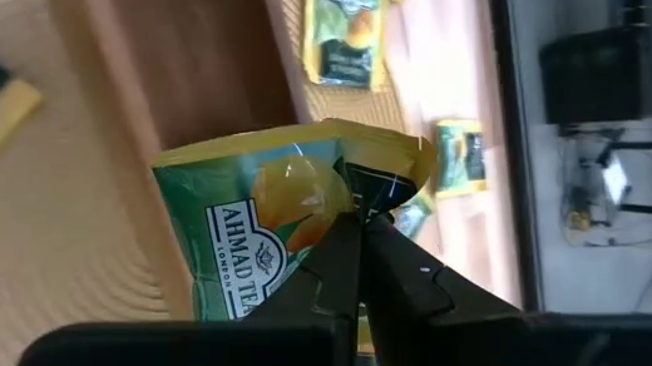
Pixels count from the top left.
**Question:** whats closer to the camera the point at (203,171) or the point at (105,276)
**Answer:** The point at (203,171).

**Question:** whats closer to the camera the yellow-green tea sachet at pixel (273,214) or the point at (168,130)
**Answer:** The yellow-green tea sachet at pixel (273,214).

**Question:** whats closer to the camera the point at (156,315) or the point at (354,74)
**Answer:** The point at (156,315).

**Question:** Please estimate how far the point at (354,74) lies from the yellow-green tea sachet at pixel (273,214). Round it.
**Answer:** 18cm.

